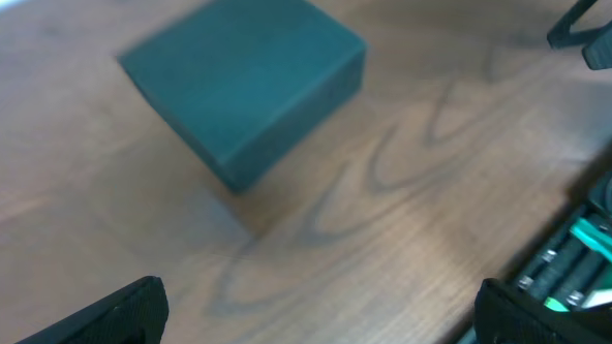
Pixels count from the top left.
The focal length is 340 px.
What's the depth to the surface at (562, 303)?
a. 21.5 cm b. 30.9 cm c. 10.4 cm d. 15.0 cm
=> b. 30.9 cm
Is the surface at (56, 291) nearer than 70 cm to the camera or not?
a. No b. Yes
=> b. Yes
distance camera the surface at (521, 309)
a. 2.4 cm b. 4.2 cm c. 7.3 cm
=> c. 7.3 cm
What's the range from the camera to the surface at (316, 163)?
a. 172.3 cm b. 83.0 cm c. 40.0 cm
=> c. 40.0 cm
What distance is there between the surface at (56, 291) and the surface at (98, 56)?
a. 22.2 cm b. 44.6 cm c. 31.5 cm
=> c. 31.5 cm
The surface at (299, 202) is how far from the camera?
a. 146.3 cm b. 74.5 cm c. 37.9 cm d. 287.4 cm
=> c. 37.9 cm
